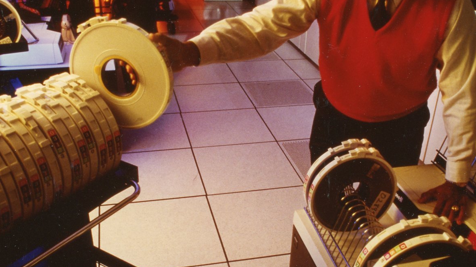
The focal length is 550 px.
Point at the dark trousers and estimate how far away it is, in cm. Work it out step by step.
Location: (378, 133)
Edge pixels: (313, 122), (422, 140)
Span in pixels = √((422 − 313)² + (140 − 122)²) = 110 px
Physical span ≈ 33.4 cm
Distance = focal length × physical span / span in pixels = 550 × 33.4 / 110 = 167.0 cm
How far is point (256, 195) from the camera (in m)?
2.536
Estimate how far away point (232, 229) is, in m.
2.294
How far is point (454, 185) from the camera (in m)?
1.252
